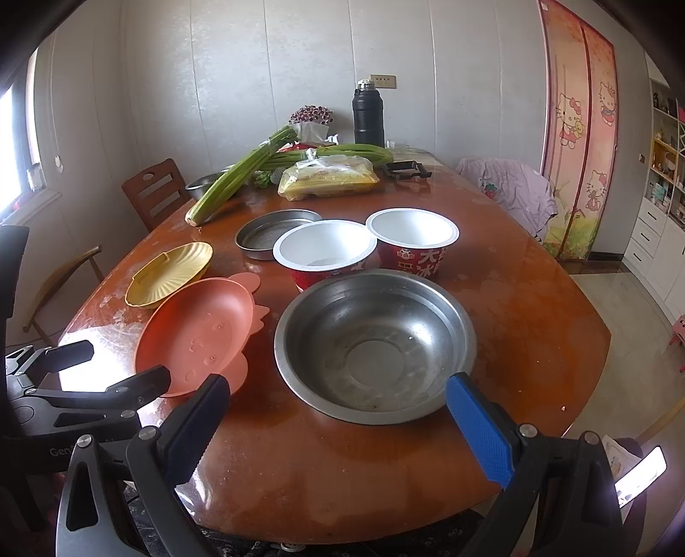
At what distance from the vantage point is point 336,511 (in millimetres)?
126

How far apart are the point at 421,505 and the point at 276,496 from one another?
0.094m

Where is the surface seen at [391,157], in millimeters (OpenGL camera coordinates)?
(156, 425, -698)

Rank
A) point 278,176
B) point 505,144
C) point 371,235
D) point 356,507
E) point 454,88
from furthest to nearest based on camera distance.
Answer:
point 505,144, point 454,88, point 278,176, point 371,235, point 356,507

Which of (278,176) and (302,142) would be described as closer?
(278,176)

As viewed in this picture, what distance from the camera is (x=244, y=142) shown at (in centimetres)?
110.1

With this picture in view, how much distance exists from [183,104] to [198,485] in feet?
5.125

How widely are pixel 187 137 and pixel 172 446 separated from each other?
60.66 inches

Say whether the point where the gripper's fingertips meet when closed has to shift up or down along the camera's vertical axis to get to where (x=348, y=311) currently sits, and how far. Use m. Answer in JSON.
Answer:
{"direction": "up", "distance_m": 0.026}

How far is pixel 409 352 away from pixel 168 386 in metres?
0.189

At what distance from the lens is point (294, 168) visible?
0.579 metres

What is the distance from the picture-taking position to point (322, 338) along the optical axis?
0.223 m

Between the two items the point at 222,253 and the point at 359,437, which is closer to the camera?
the point at 359,437

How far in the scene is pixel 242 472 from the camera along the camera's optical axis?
0.147m

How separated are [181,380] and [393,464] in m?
0.195

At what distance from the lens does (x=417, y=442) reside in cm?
15.8

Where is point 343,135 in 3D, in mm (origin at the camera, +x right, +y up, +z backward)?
(17, 800, -1110)

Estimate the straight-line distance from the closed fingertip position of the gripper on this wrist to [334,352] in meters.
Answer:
0.091

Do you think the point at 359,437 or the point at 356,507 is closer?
the point at 356,507

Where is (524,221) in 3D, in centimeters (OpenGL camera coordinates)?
(95.2, 40.0, -106.5)

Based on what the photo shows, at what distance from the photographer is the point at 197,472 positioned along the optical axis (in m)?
0.143

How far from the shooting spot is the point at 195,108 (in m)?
0.934

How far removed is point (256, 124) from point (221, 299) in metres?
1.191

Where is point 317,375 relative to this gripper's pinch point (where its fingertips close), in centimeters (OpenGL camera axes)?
(-1.8, -2.4, -7.0)

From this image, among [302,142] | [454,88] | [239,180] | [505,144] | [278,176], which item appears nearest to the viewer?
[239,180]

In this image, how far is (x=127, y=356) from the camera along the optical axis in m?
0.234

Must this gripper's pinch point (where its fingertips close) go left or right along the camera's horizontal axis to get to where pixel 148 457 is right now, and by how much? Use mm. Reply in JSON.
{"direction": "left", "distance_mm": 56}
